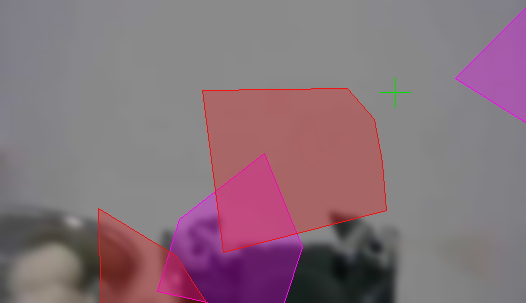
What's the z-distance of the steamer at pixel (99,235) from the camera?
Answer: About 14.5 inches
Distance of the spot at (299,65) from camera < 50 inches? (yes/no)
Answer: Yes
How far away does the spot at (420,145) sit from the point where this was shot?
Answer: About 19.3 inches
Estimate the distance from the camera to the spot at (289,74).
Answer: About 21.7 inches
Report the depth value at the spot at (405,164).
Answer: About 19.5 inches
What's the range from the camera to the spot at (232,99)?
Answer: About 22.7 inches
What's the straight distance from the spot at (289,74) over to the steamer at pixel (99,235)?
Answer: About 16.8 inches
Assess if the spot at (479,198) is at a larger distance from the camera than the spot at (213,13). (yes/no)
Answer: No
